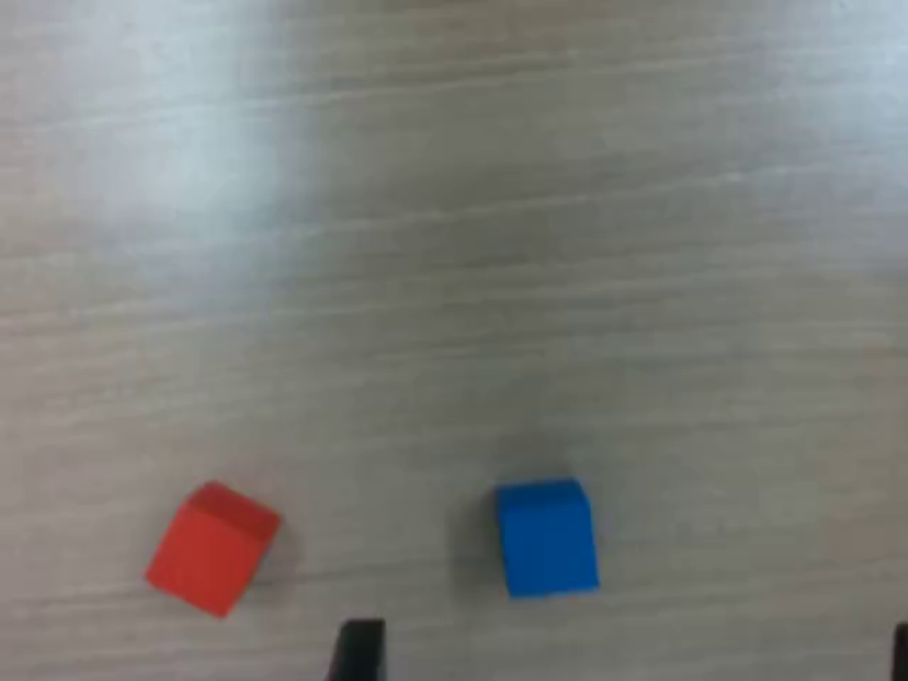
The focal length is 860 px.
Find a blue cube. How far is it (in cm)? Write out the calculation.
Position in the image: (544, 517)
Edges: (540, 483), (554, 592)
Span in the image = √((554 - 540)² + (592 - 483)²) = 110 px
Real span ≈ 3.2 cm
Depth = focal length × real span / span in the image = 860 × 3.2 / 110 = 25.0 cm
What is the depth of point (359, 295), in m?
0.260
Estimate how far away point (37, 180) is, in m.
0.258
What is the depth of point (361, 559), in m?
0.268
